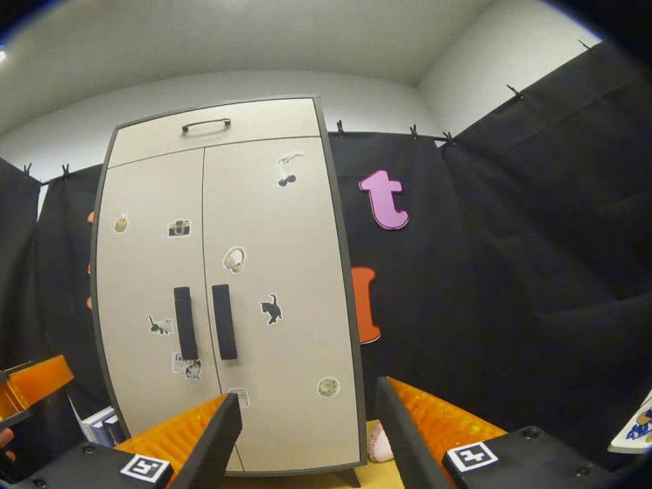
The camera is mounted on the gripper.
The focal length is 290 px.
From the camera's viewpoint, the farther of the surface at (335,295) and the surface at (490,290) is the surface at (490,290).
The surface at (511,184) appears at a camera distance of 985mm.
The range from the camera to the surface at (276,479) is 492mm.
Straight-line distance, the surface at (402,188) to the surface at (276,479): 1258mm.
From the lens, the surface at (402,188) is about 1135mm away.
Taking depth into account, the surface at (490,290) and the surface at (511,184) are 523mm apart.
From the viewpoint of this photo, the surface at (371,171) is 1136mm away.
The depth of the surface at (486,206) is 1093mm.
